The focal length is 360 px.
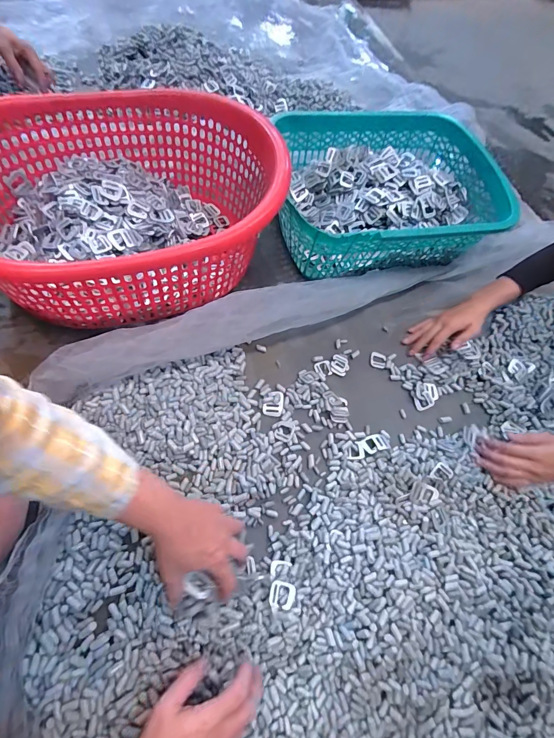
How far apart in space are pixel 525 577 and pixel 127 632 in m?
0.542

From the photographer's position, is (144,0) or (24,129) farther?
(144,0)

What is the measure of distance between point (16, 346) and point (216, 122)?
52.4 cm

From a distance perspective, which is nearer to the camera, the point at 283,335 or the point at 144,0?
the point at 283,335

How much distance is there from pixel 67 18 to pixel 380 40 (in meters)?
0.954

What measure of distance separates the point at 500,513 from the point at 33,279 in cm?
74.2

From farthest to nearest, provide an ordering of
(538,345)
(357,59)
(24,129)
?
(357,59), (538,345), (24,129)

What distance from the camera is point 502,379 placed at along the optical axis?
658 mm

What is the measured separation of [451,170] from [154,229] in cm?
65.0

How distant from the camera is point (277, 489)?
0.548 meters

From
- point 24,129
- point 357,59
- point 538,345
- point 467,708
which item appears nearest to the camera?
point 467,708

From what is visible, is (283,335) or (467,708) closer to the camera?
(467,708)

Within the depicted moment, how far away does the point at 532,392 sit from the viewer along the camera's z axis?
0.647 meters

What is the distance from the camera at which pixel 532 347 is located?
0.703m

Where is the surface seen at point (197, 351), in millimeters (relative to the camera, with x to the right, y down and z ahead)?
(-125, -28, 567)

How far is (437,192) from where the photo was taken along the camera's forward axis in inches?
28.62

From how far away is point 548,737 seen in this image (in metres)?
0.443

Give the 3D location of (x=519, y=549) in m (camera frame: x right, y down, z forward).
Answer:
(0.362, 0.268, 0.533)

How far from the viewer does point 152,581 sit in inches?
18.55

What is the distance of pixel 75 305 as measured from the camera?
53.1 cm

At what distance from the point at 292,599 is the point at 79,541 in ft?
0.936

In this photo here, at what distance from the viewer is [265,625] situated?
454 mm

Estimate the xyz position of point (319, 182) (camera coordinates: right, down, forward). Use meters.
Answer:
(0.090, -0.398, 0.762)
